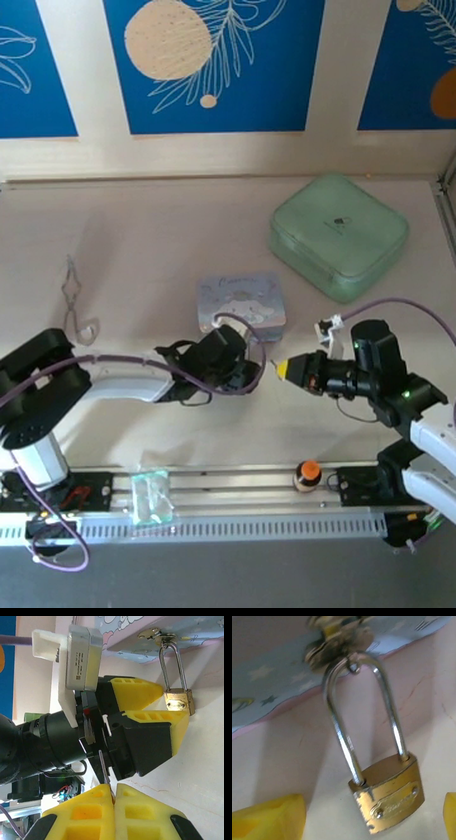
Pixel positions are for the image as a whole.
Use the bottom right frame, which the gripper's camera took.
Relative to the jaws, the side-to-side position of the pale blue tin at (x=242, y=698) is 0.038 m to the left.
